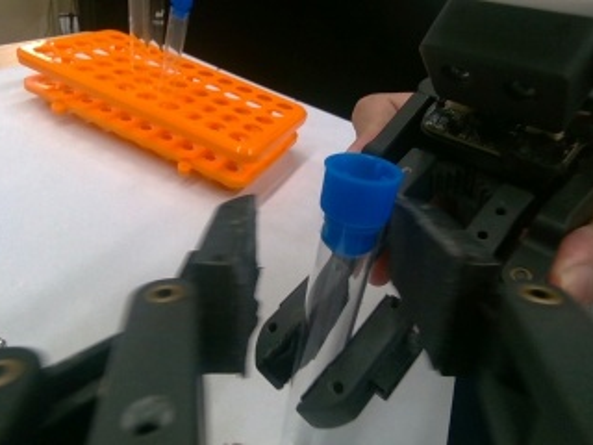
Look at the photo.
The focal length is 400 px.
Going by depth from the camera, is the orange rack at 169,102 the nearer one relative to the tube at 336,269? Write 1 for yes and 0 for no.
0
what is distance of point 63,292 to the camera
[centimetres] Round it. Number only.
23
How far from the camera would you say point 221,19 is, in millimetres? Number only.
1170
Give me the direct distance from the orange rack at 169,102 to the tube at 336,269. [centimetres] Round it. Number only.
29
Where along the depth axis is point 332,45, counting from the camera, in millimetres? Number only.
1042
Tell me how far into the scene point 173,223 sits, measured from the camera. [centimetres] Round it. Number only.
29
